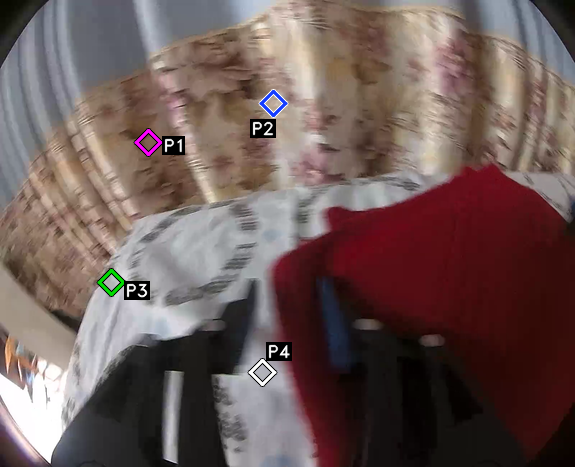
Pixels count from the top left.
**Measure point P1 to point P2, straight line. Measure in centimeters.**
28.3

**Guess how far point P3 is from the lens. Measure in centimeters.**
21.2

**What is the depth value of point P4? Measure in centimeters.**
12.4

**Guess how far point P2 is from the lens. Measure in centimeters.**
35.5

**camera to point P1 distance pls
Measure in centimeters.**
38.9

